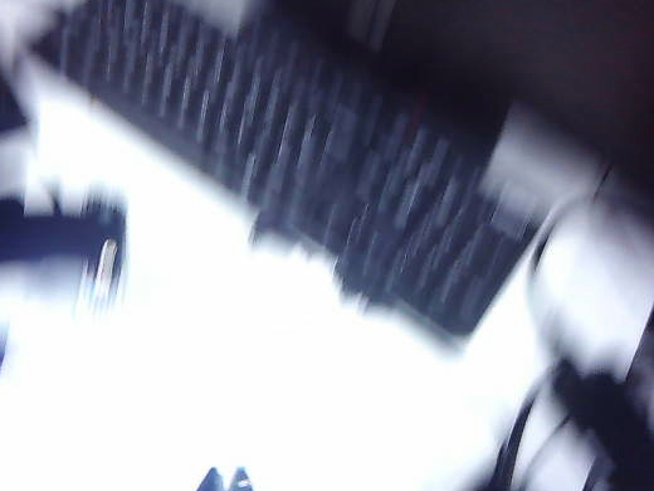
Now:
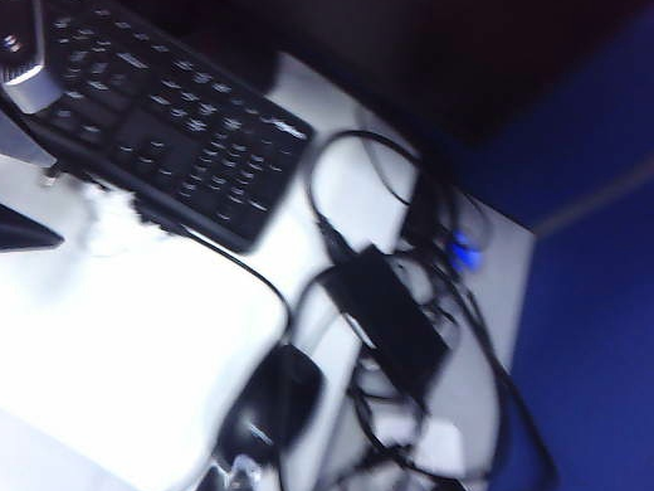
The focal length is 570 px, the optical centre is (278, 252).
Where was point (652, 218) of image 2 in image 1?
out of view
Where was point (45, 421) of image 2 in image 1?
out of view
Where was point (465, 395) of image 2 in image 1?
out of view
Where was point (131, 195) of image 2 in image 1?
[338, 260]
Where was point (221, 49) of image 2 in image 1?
[448, 98]
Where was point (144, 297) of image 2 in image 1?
[339, 380]
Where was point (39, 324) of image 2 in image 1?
[231, 397]
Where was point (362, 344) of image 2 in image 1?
[594, 472]
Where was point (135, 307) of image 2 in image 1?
[328, 391]
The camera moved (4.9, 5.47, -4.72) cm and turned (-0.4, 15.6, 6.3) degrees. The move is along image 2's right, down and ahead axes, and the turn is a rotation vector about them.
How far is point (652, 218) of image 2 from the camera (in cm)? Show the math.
Same point in image 1: out of view, so can't triangulate
Depth ≈ 56.4 cm
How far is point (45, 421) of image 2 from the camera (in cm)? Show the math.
Same point in image 1: out of view, so can't triangulate
Depth ≈ 40.4 cm
